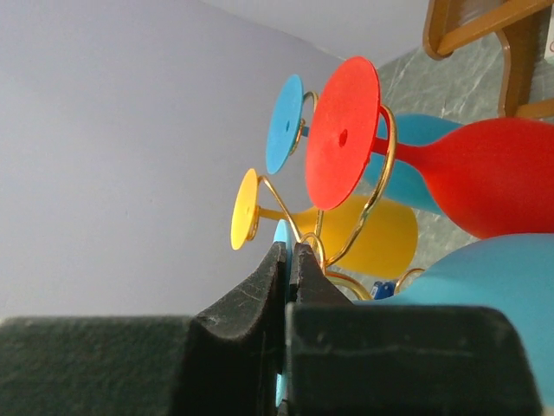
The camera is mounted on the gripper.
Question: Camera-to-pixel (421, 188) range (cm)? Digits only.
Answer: 29.3

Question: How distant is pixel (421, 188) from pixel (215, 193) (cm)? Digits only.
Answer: 56.0

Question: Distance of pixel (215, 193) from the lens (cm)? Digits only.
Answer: 79.8

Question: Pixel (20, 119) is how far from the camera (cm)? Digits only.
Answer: 68.9

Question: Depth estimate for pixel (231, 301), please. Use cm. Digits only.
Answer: 8.8

